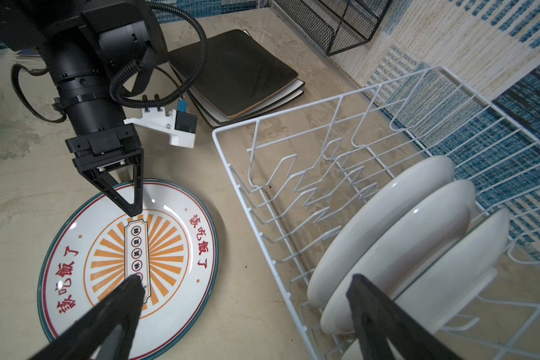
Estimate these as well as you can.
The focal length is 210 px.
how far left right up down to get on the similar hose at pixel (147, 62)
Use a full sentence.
The in-plane displacement between the gripper axis and the similar hose at pixel (147, 62) amounts to 9.9 centimetres left and 8.0 centimetres up.
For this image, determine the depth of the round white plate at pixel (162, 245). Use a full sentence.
The round white plate at pixel (162, 245) has a depth from the camera of 28.5 centimetres.
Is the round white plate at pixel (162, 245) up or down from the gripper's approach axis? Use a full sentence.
In the gripper's frame, the vertical direction toward the round white plate at pixel (162, 245) is down.
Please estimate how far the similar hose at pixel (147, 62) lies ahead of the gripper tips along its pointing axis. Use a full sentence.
The approach depth from the fingertips to the similar hose at pixel (147, 62) is about 18.2 centimetres.
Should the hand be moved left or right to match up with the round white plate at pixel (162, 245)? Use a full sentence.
To line up with the round white plate at pixel (162, 245), the gripper must shift left.
